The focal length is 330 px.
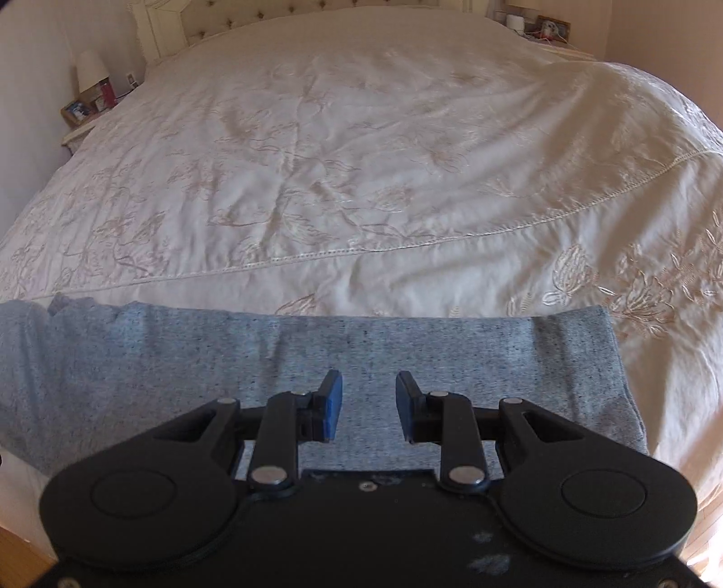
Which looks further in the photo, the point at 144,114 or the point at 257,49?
the point at 257,49

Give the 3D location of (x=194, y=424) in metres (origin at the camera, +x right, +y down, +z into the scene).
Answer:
(-0.045, 0.032, 0.074)

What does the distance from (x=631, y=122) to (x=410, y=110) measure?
355mm

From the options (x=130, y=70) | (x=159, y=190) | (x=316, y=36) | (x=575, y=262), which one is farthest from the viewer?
(x=130, y=70)

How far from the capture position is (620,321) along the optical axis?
23.0 centimetres

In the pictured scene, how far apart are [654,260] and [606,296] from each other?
6.9cm

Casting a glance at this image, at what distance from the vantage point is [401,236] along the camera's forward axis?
1.061 feet

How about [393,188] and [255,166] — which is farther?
[255,166]

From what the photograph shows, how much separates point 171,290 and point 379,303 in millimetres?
213

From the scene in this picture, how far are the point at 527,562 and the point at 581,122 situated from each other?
0.525 metres

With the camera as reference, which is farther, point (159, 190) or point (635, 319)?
point (159, 190)

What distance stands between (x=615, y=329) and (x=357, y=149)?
14.95 inches

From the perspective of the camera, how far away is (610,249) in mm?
262

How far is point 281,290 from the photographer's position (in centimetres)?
29.3

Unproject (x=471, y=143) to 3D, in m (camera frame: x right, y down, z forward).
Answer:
(0.139, -0.211, 0.423)

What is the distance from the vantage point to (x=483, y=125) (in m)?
0.451

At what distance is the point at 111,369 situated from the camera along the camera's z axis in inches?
9.97

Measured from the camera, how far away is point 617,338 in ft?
0.739

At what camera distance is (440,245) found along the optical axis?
0.309 meters

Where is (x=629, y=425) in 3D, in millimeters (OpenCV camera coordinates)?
(192, 95, 183)

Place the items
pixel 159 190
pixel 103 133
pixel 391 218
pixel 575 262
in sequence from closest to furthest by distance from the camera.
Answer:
1. pixel 575 262
2. pixel 391 218
3. pixel 159 190
4. pixel 103 133

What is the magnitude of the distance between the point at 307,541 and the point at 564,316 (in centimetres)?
26.7

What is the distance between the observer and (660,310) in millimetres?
214
